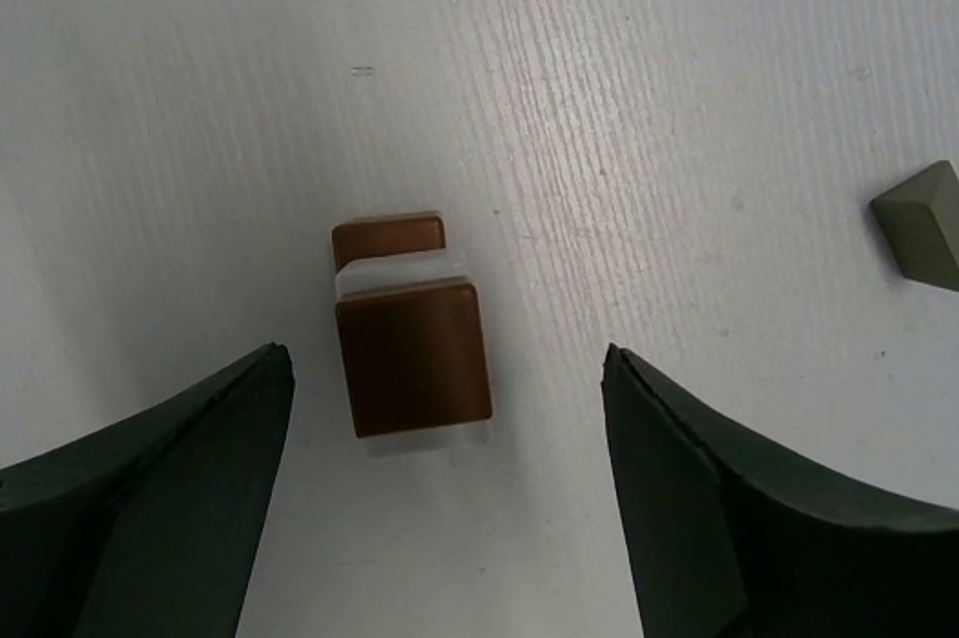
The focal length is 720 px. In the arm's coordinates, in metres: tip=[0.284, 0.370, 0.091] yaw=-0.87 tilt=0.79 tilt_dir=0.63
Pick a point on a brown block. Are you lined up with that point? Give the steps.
Brown block: at (414, 356)
Spot straight below the gripper: (446, 363)
Error right in the image ≈ -0.007 m
Error up in the image ≈ 0.002 m
Image right, in the arm's axes = (cos(yaw), sin(yaw)) = (cos(-0.87), sin(-0.87)) = (0.645, -0.764)
Image up, in the arm's axes = (-sin(yaw), cos(yaw)) = (0.764, 0.645)
Move = error right × image right + error up × image up = -0.007 × (0.645, -0.764) + 0.002 × (0.764, 0.645) = (-0.003, 0.007) m
New position = tip + move = (0.284, 0.370) + (-0.003, 0.007) = (0.281, 0.377) m
Distance to move = √((-0.003)² + 0.007²) = 0.008 m
Lined up (within 0.02 m)? 0.008 < 0.02, so yes
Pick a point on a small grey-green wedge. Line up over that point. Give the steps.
Small grey-green wedge: at (928, 225)
Spot straight below the gripper: (446, 363)
Error right in the image ≈ 0.140 m
Error up in the image ≈ 0.030 m
Image right, in the arm's axes = (cos(yaw), sin(yaw)) = (cos(-0.87), sin(-0.87)) = (0.645, -0.764)
Image up, in the arm's axes = (-sin(yaw), cos(yaw)) = (0.764, 0.645)
Move = error right × image right + error up × image up = 0.140 × (0.645, -0.764) + 0.030 × (0.764, 0.645) = (0.113, -0.088) m
New position = tip + move = (0.284, 0.370) + (0.113, -0.088) = (0.397, 0.282) m
Distance to move = √(0.113² + (-0.088)²) = 0.143 m
Lined up to begin with (within 0.02 m)? 0.143 ≥ 0.02, so no
